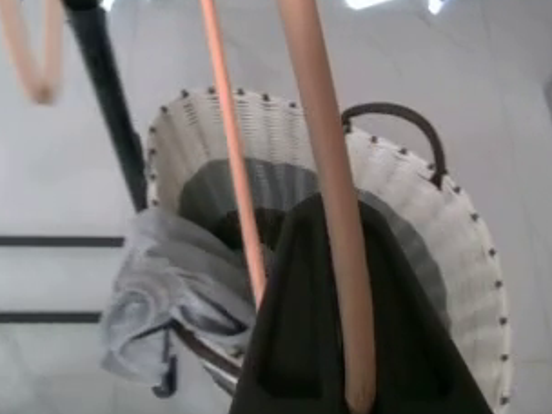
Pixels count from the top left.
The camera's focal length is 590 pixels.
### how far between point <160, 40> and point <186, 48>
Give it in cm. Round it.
Just about 6 cm.

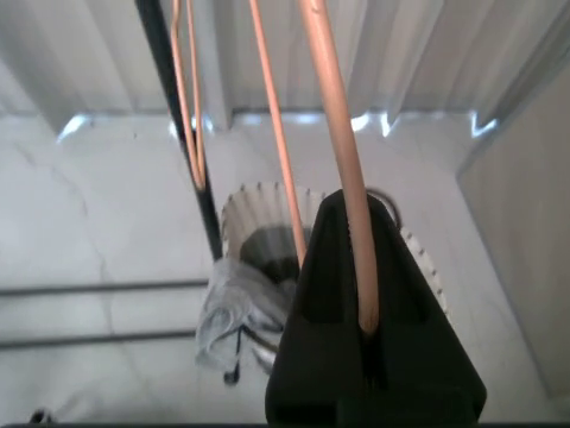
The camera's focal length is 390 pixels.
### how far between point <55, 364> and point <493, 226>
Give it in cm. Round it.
Just about 132 cm.

